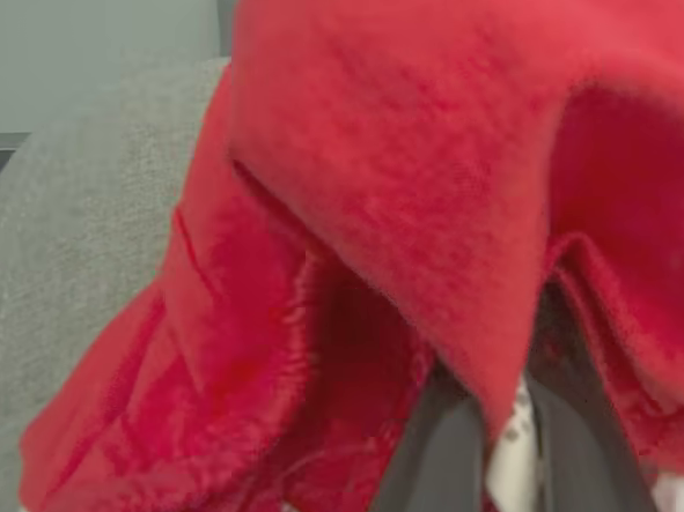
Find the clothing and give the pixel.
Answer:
[559, 117]

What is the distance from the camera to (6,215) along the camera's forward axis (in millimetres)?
216

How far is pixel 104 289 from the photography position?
0.19 meters

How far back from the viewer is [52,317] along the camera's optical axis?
185mm

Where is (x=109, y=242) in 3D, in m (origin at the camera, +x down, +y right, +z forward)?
(-0.004, -0.069, 0.196)

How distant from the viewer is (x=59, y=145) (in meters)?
0.23

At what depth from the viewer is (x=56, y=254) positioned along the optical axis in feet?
0.66

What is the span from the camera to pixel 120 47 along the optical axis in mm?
522

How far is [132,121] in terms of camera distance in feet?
0.77

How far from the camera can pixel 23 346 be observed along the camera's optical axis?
0.18 meters
